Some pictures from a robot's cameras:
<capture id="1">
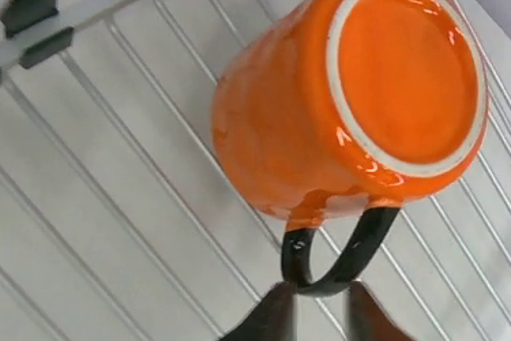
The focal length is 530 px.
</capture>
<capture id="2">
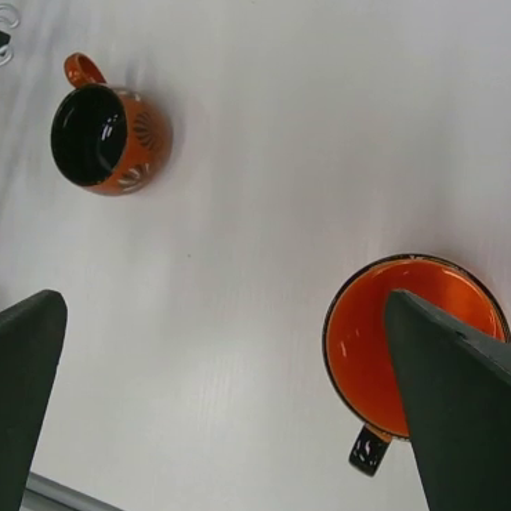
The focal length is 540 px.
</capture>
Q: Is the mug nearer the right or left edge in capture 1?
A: right
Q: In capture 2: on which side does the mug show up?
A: left
